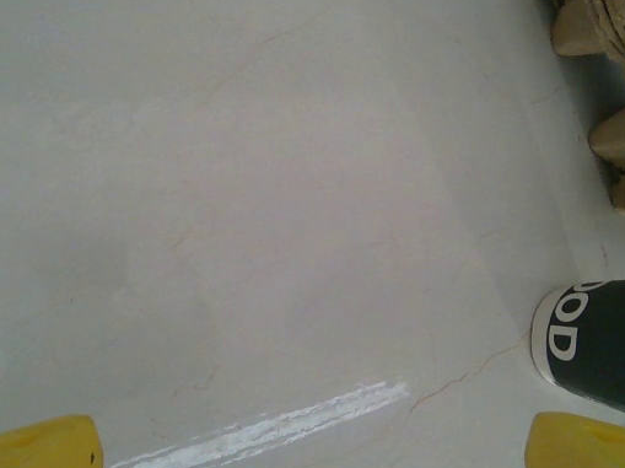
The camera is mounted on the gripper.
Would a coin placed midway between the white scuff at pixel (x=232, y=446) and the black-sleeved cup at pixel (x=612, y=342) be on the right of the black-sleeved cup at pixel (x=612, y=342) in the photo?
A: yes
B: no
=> B
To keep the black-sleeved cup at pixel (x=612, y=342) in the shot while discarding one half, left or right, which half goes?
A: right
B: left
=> B
